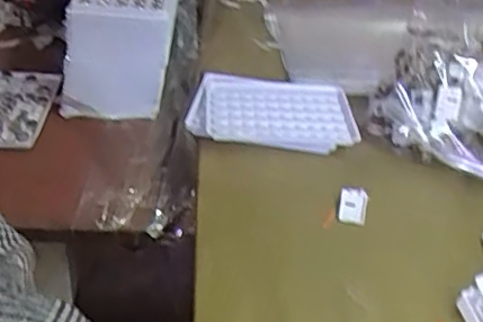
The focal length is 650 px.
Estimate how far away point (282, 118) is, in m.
0.58
